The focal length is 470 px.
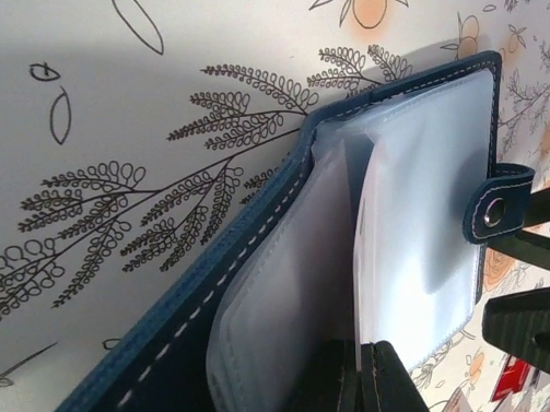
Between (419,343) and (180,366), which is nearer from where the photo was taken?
(180,366)

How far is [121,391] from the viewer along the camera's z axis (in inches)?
2.95

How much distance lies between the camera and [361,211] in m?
0.105

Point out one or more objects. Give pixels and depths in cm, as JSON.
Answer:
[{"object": "pocket leaf", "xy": [363, 239], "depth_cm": 10.9}]

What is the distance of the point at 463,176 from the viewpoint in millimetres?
137

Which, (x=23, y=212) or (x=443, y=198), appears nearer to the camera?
(x=23, y=212)

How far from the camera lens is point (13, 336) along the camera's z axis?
8.4 cm

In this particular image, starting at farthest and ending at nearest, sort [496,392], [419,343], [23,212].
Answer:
[496,392]
[419,343]
[23,212]

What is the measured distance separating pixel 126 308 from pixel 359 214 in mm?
51

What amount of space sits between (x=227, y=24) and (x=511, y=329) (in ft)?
0.383

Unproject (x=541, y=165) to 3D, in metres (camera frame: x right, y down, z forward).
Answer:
(0.124, -0.019, 0.203)

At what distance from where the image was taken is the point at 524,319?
0.131m

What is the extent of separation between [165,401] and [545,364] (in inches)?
4.55

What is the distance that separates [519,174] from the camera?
150mm

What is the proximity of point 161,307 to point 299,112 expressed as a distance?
50 millimetres

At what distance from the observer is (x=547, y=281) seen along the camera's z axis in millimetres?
262

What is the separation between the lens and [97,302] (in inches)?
3.60

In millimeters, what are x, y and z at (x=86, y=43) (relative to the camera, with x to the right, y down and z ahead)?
(-28, -25, 76)
